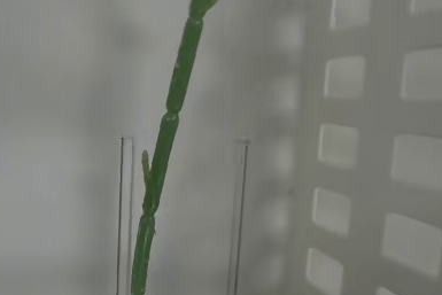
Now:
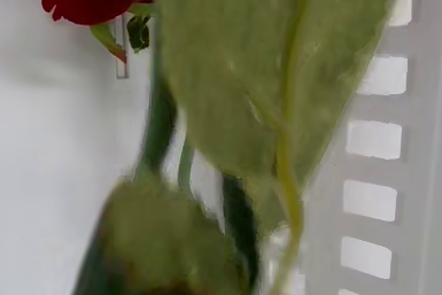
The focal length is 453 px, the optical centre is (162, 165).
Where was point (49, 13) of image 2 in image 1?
out of view
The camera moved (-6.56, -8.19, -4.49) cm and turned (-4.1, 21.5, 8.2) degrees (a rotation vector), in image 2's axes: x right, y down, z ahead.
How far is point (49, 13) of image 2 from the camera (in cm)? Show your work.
Same point in image 1: out of view, so can't triangulate
Estimated depth: about 16.5 cm
